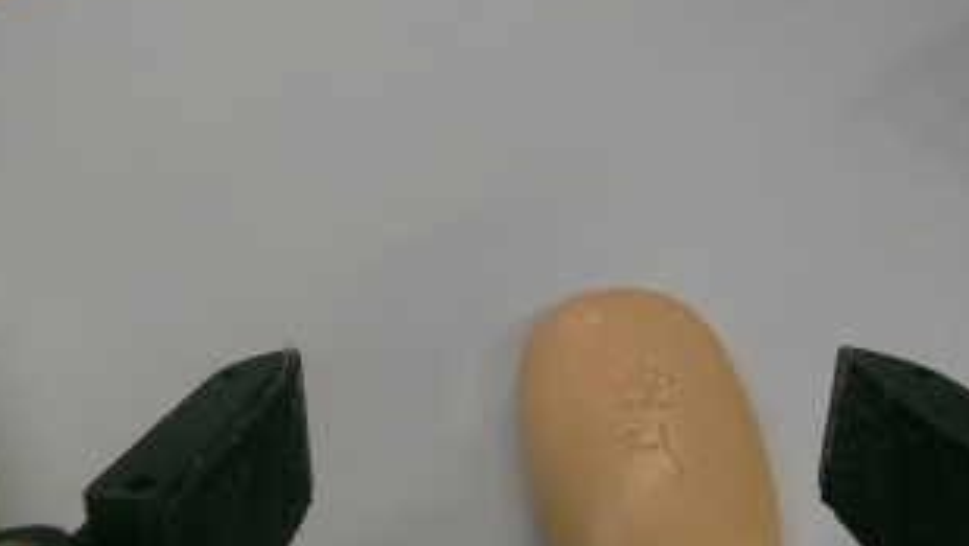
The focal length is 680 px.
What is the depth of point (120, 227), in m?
0.23
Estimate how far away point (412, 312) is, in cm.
20.6
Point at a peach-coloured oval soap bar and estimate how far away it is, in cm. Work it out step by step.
Position in the image: (653, 497)
Endpoints: (533, 494), (761, 437)
Size in pixels = sqrt((761 - 533)**2 + (494 - 437)**2) = 235 px
Real size ~ 5.5 cm
Depth = focal length * real size / size in pixels = 680 * 5.5 / 235 = 15.9 cm
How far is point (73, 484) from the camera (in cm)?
17.8
